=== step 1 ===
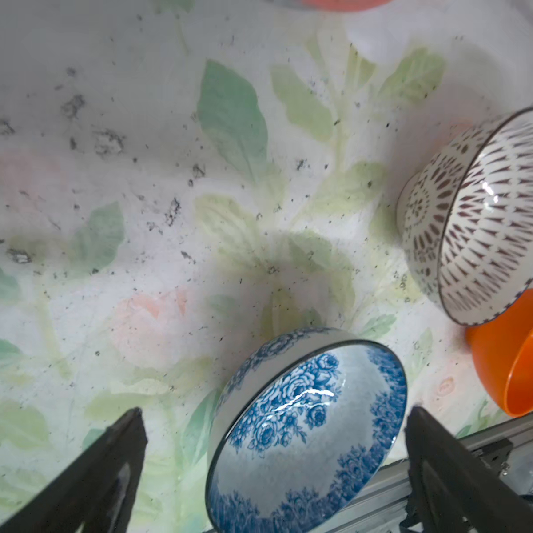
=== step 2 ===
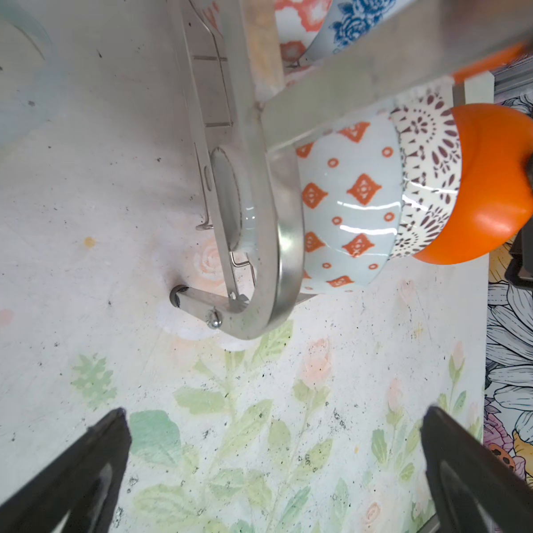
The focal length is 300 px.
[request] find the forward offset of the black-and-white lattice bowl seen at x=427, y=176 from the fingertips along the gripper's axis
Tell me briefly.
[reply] About 87 millimetres, forward only.
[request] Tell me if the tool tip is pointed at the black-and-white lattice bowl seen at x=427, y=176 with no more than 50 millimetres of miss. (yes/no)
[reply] no
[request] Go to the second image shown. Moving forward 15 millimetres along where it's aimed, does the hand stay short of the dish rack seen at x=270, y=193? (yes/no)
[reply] yes
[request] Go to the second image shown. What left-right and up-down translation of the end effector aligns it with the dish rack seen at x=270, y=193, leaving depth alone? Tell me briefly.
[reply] Just 1 millimetre to the left and 63 millimetres up.
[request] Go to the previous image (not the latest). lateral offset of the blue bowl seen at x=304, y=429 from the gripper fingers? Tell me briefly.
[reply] Just about 21 millimetres to the right.
